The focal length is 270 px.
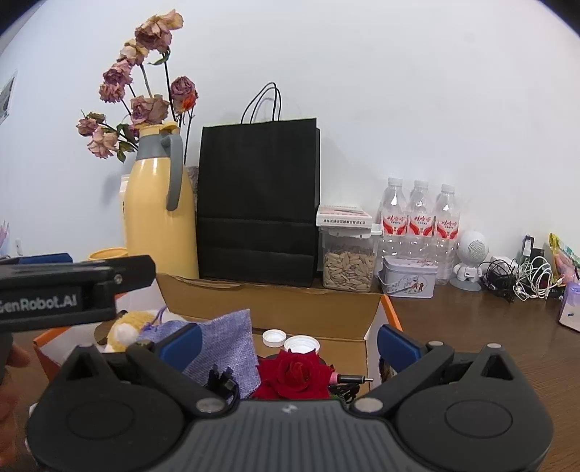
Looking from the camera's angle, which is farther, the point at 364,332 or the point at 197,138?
the point at 197,138

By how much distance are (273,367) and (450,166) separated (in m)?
0.582

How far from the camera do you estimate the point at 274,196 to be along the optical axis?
19.85 inches

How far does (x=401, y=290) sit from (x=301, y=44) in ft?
1.992

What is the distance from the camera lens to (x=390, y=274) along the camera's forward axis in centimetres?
48.1

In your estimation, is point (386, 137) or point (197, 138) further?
point (197, 138)

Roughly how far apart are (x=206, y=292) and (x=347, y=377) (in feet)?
0.760

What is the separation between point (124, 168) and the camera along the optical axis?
670mm

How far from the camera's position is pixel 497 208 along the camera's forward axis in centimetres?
51.0

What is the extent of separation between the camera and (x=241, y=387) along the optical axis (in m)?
0.195

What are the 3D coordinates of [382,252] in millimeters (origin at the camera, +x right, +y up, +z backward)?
(193, 21, -543)

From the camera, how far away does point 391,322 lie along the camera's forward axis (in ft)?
0.834

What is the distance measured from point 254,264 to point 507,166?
659mm

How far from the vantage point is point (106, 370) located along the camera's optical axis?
6.1 cm

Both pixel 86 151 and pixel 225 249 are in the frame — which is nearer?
pixel 225 249

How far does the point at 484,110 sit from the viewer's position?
0.448 metres

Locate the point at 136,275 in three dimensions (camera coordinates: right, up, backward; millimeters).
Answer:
(-81, -7, -126)

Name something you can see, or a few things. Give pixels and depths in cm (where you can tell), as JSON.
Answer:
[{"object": "black cable", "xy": [221, 381]}, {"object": "open cardboard box", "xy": [311, 312], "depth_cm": 33.5}, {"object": "yellow plush toy", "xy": [127, 326], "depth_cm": 19.7}, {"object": "purple cloth pouch", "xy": [225, 344], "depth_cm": 21.1}]
